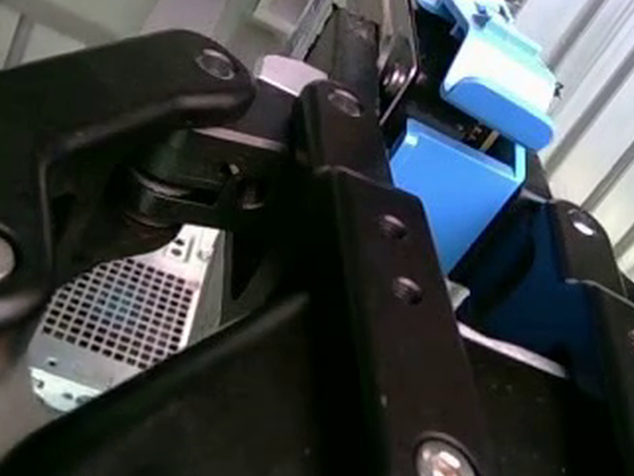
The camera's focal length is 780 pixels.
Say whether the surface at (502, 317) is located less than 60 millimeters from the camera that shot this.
no

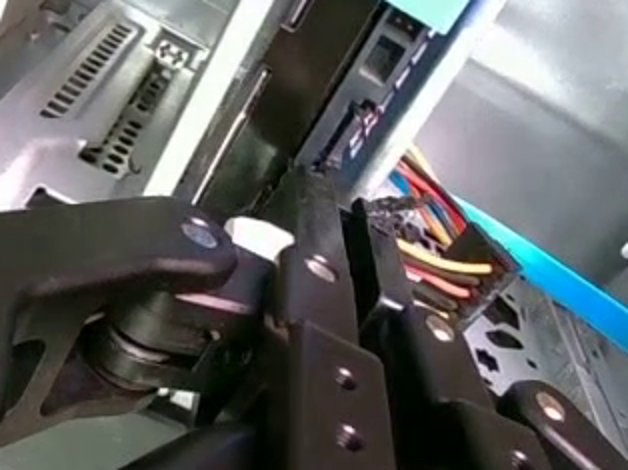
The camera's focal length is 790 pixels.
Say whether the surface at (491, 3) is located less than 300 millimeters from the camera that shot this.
yes

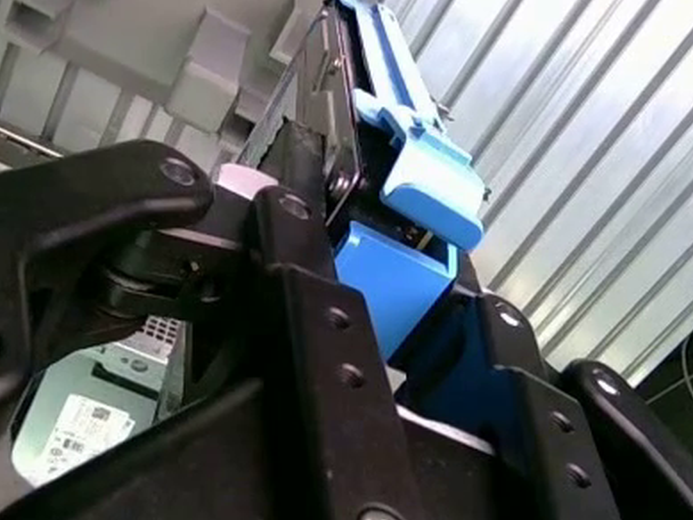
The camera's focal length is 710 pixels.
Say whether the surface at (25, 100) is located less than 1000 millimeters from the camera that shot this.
yes

